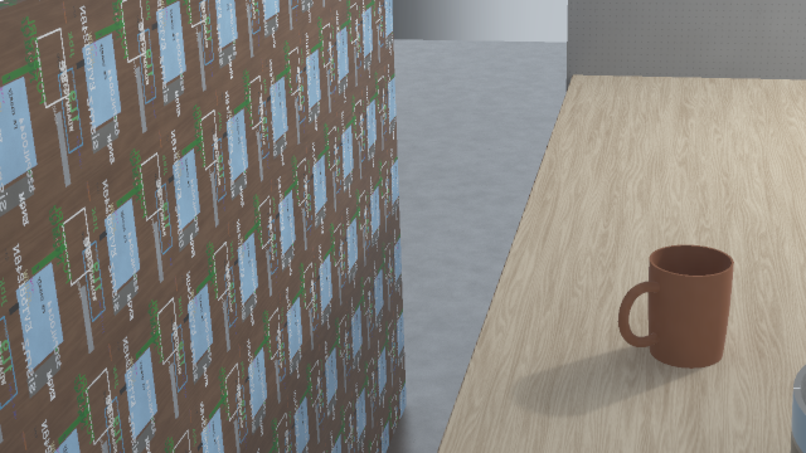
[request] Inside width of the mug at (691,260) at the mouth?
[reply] 0.071 m.
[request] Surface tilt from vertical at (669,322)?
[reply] 3°.
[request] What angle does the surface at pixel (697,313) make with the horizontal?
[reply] 88°.
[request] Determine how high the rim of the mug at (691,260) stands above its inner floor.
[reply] 0.089 m.
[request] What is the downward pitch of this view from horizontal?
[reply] 21°.
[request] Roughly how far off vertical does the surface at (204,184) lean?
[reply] 0°.
